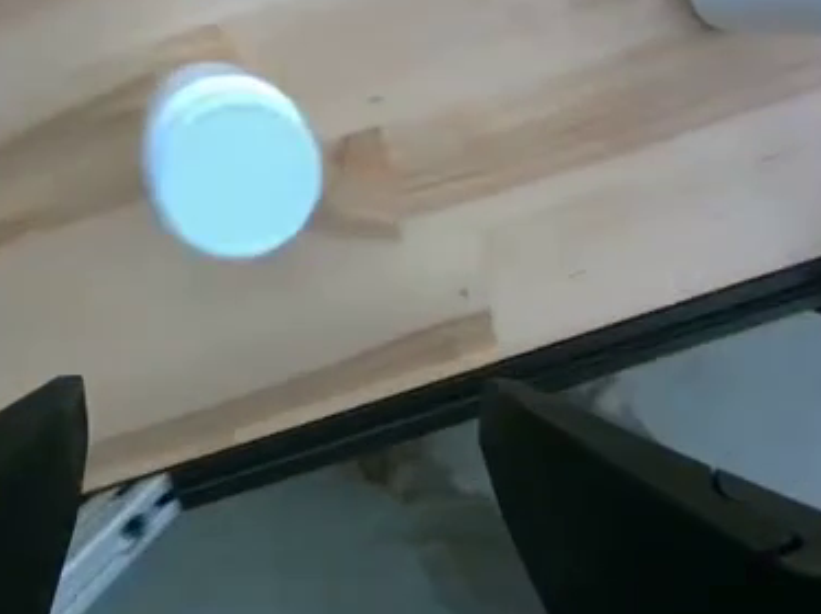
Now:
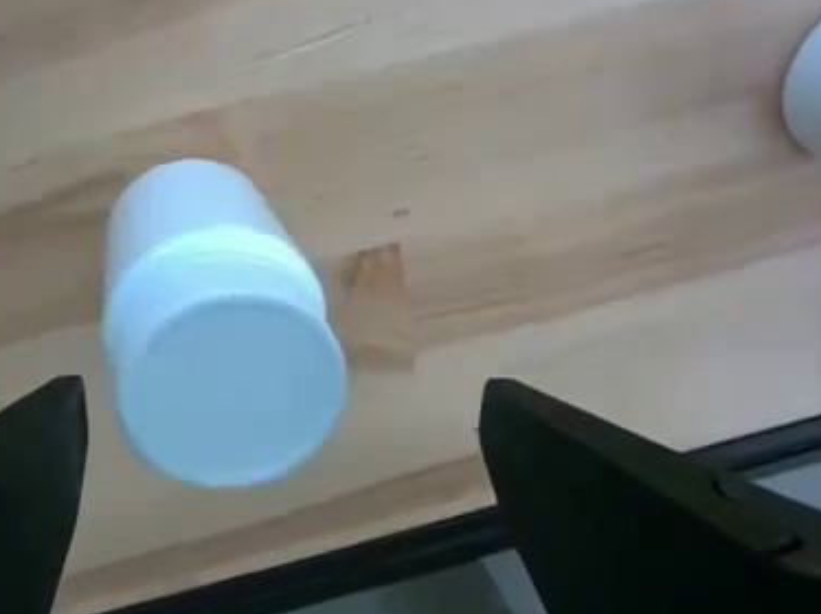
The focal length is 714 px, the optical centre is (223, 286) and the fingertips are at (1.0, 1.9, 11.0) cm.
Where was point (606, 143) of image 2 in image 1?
[540, 32]
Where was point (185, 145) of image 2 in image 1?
[199, 52]
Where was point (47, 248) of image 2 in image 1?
[97, 142]
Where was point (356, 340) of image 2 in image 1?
[350, 213]
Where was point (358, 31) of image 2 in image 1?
out of view
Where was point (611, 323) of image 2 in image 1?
[568, 191]
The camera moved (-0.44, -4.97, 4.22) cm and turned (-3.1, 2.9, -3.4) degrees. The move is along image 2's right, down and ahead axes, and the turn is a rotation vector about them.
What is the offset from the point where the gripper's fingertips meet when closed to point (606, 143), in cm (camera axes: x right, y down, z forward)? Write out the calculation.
Match in image 1: (540, 32)
Lens distortion: small
With the camera's turn undone = (540, 32) rotated by (3.1, -2.9, 3.4) degrees = (519, 12)
Disparity in y = 12 − 143 = -131 px
Pixels from centre = 12 − 286 = -274 px
Depth = (focal length × move down − pixels from centre × move ahead) / disparity = (714 × (-4.97) − (-274) × 4.22) / (-131) = (-3548.58 − (-1156.28)) / (-131) = -2392.3 / (-131) = 18.3 cm
Right of the camera = (x − centre x) × depth / focal length = (606 − 223) × 18.3 / 714 = 9.8 cm
Down from the camera = (y − centre y) × depth / focal length = (143 − 286) × 18.3 / 714 = -3.7 cm
Offset = (right, down, depth) − fingertips = (9.8, -3.7, 18.3) − (1.0, 1.9, 11.0) = (8.8, -5.6, 7.3) cm
If I closed now, would that point be between the fingertips? no
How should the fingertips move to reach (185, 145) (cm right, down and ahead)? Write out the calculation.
Match in image 1: (199, 52)
Lens distortion: small
With the camera's turn undone = (199, 52) rotated by (3.1, -2.9, 3.4) degrees = (177, 6)
Disparity in y = 6 − 145 = -139 px
Pixels from centre = 6 − 286 = -280 px
Depth = (focal length × move down − pixels from centre × move ahead) / disparity = (714 × (-4.97) − (-280) × 4.22) / (-139) = (-3548.58 − (-1181.6)) / (-139) = -2366.98 / (-139) = 17.0 cm
Right of the camera = (x − centre x) × depth / focal length = (185 − 223) × 17.0 / 714 = -0.9 cm
Down from the camera = (y − centre y) × depth / focal length = (145 − 286) × 17.0 / 714 = -3.4 cm
Offset = (right, down, depth) − fingertips = (-0.9, -3.4, 17.0) − (1.0, 1.9, 11.0) = (-1.9, -5.3, 6.0) cm
If I closed now, would that point be between the fingertips? no
